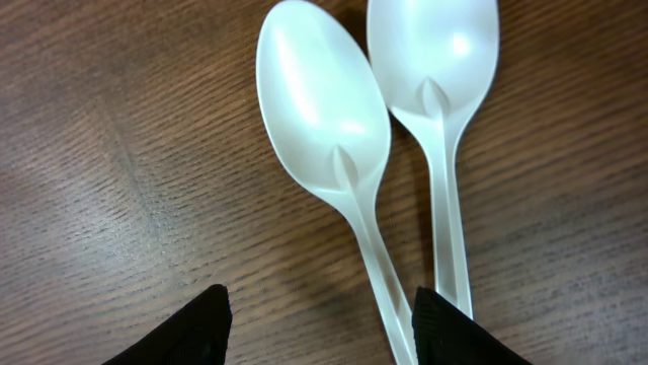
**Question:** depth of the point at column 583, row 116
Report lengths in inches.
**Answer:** About 4.1 in.

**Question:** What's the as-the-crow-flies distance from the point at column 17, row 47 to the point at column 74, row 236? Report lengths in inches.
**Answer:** Around 2.9 in, point to point.

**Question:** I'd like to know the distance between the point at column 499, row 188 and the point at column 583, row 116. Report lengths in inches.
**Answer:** Estimated: 1.4 in.

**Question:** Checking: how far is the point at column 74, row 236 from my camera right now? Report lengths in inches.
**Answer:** That's 4.9 in.

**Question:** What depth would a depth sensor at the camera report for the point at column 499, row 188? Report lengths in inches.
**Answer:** Its depth is about 4.3 in.

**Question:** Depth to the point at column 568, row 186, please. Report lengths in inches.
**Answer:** 4.2 in.

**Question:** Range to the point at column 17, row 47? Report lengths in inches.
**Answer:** The point at column 17, row 47 sits about 4.8 in away.

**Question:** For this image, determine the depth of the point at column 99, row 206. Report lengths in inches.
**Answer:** Approximately 4.8 in.

